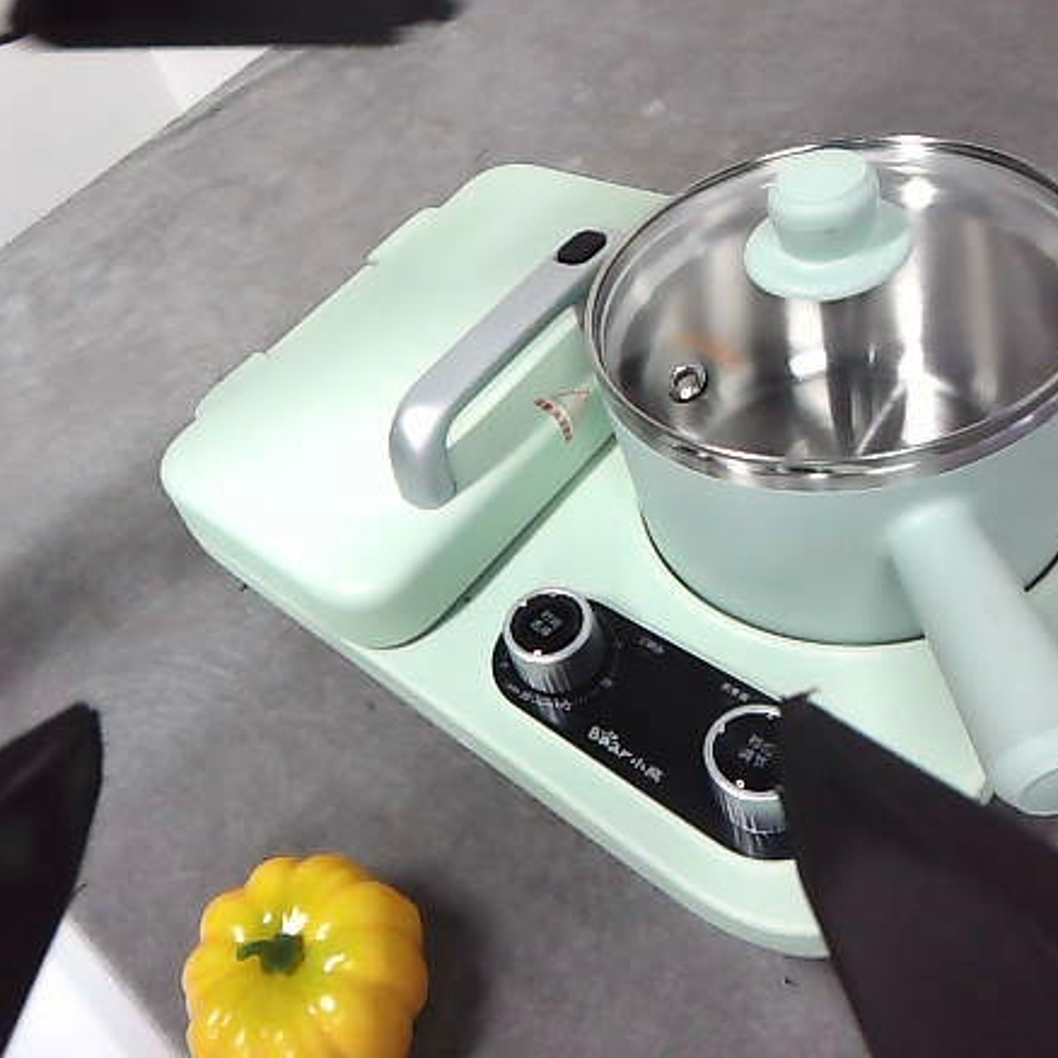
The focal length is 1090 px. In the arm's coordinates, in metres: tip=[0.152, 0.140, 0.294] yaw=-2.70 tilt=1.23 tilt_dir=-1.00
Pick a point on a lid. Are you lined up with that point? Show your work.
Lid: at (844, 298)
Going straight down, the gripper lands: below the picture
Gap right in the picture: about 0.090 m
Gap up in the picture: about 0.213 m
Picture right, in the arm's axes = (cos(yaw), sin(yaw)) = (cos(-2.70), sin(-2.70)) = (-0.904, -0.427)
Picture up, in the arm's axes = (-sin(yaw), cos(yaw)) = (0.427, -0.904)
Move = gap right * picture right + gap up * picture up = 0.090 * (-0.904, -0.427) + 0.213 * (0.427, -0.904) = (0.010, -0.231) m
New position = tip + move = (0.152, 0.140) + (0.010, -0.231) = (0.162, -0.091) m
Distance to move = sqrt(0.010^2 + (-0.231)^2) = 0.231 m
Lined up (within 0.02 m)? 0.231 >= 0.02, so no
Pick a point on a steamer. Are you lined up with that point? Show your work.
Steamer: at (856, 515)
Going straight down, the gripper lands: below the picture
Gap right in the picture: about 0.074 m
Gap up in the picture: about 0.153 m
Picture right, in the arm's axes = (cos(yaw), sin(yaw)) = (cos(-2.70), sin(-2.70)) = (-0.904, -0.427)
Picture up, in the arm's axes = (-sin(yaw), cos(yaw)) = (0.427, -0.904)
Move = gap right * picture right + gap up * picture up = 0.074 * (-0.904, -0.427) + 0.153 * (0.427, -0.904) = (-0.002, -0.170) m
New position = tip + move = (0.152, 0.140) + (-0.002, -0.170) = (0.150, -0.030) m
Distance to move = sqrt((-0.002)^2 + (-0.170)^2) = 0.170 m
Lined up (within 0.02 m)? 0.170 >= 0.02, so no
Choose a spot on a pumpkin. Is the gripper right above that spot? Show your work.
Pumpkin: at (305, 957)
Going straight down, the gripper lands: below the picture
Gap right in the picture: about -0.126 m
Gap up in the picture: about 0.087 m
Picture right, in the arm's axes = (cos(yaw), sin(yaw)) = (cos(-2.70), sin(-2.70)) = (-0.904, -0.427)
Picture up, in the arm's axes = (-sin(yaw), cos(yaw)) = (0.427, -0.904)
Move = gap right * picture right + gap up * picture up = -0.126 * (-0.904, -0.427) + 0.087 * (0.427, -0.904) = (0.151, -0.025) m
New position = tip + move = (0.152, 0.140) + (0.151, -0.025) = (0.303, 0.115) m
Distance to move = sqrt(0.151^2 + (-0.025)^2) = 0.153 m
Lined up (within 0.02 m)? 0.153 >= 0.02, so no
